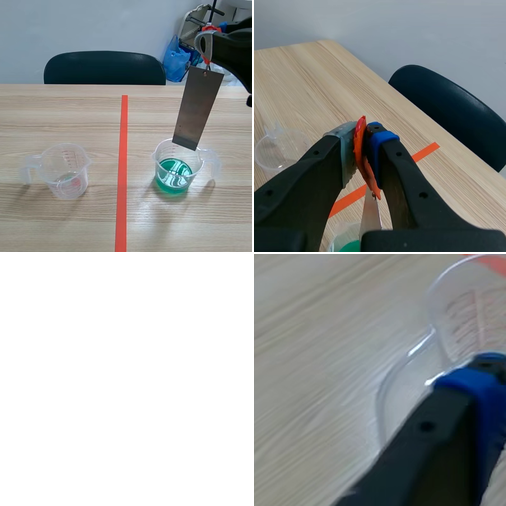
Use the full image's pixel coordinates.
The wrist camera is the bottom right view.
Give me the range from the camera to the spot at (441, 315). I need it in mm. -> around 285 mm
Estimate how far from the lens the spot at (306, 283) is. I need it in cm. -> around 43.2 cm
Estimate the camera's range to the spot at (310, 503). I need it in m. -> around 0.294 m
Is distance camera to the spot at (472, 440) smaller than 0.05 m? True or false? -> false
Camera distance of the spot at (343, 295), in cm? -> around 41.6 cm
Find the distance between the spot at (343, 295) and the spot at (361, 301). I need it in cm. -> around 1.8 cm
